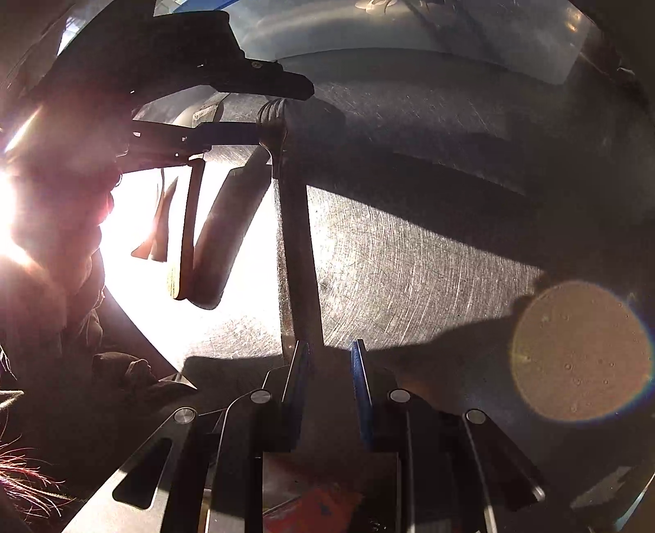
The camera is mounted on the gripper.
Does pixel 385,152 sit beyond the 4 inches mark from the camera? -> Yep.
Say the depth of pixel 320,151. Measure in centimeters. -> 19.2 centimeters.
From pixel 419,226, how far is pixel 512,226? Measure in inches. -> 2.7 inches.
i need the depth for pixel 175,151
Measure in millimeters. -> 116 millimeters.
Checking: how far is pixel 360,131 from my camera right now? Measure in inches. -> 7.1 inches.
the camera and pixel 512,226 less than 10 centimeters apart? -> Nope.
